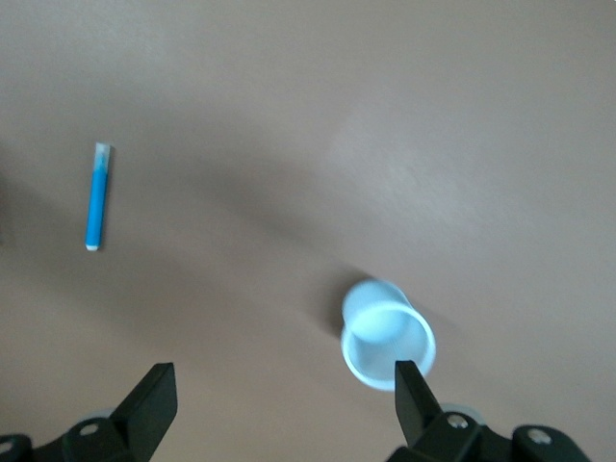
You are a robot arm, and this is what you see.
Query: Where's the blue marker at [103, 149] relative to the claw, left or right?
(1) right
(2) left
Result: (2) left
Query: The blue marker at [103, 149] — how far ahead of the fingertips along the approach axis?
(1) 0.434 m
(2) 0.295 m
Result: (2) 0.295 m
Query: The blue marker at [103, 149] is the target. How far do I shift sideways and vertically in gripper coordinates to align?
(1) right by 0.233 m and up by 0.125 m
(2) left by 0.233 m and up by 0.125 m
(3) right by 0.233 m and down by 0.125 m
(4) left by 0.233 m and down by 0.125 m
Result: (2) left by 0.233 m and up by 0.125 m
